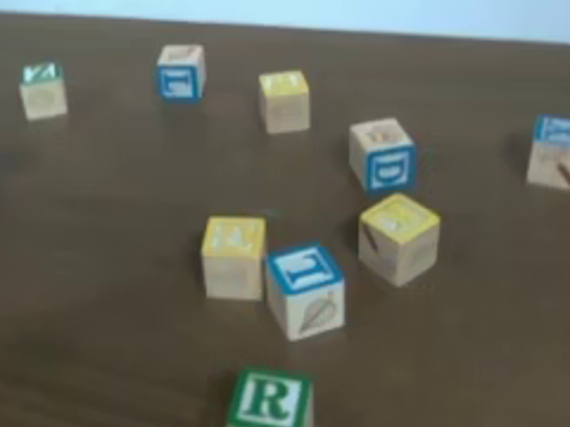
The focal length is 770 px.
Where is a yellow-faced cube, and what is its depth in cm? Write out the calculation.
Location: (236, 233)
Edges: (231, 296), (235, 218)
Size in the image = √((235 − 231)² + (296 − 218)²) = 78 px
Real size ≈ 4.0 cm
Distance = focal length × real size ÷ size in the image = 770 × 4.0 ÷ 78 = 39.5 cm
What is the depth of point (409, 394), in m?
0.345
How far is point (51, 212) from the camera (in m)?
0.482
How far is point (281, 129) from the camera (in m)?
0.535
